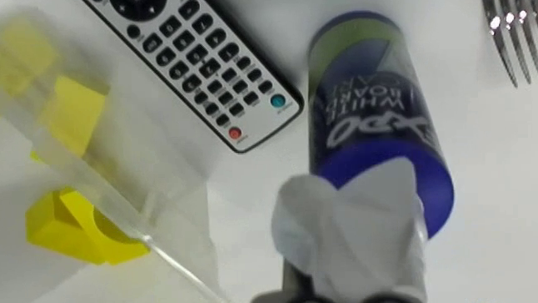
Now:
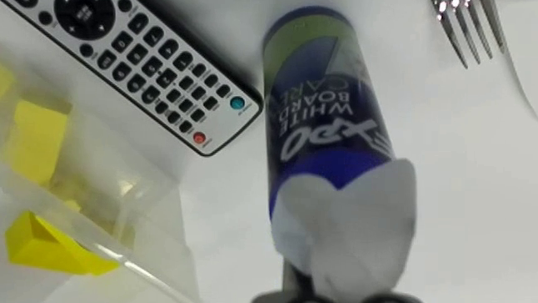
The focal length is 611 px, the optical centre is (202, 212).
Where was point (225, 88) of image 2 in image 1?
[267, 84]
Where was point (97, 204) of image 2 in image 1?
[125, 189]
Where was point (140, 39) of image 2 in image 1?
[188, 25]
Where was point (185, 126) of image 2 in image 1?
[222, 119]
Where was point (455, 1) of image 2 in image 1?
[509, 17]
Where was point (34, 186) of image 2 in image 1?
[70, 156]
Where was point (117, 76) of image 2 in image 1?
[160, 61]
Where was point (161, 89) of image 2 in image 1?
[203, 79]
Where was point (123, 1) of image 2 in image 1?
out of view
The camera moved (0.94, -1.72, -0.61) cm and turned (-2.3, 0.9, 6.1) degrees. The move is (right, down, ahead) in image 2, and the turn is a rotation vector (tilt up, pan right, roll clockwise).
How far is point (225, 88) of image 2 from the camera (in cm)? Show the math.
Same point in image 1: (267, 84)
Lens distortion: small
With the camera's turn undone = (267, 84) rotated by (2.3, -0.9, -6.1) degrees = (243, 53)
Parallax in y = 53 - 88 = -35 px
Pixels from centre = 53 - 212 = -159 px
Depth = (focal length · move down - pixels from centre · move ahead) / parallax = (611 · (-1.72) - (-159) · (-0.61)) / (-35) = (-1050.92 - 96.99) / (-35) = -1147.91 / (-35) = 32.8 cm
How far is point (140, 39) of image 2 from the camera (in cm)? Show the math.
Same point in image 1: (188, 25)
Lens distortion: small
With the camera's turn undone = (188, 25) rotated by (2.3, -0.9, -6.1) degrees = (157, 1)
Parallax in y = 1 - 39 = -38 px
Pixels from centre = 1 - 212 = -211 px
Depth = (focal length · move down - pixels from centre · move ahead) / parallax = (611 · (-1.72) - (-211) · (-0.61)) / (-38) = (-1050.92 - 128.71) / (-38) = -1179.63 / (-38) = 31.0 cm
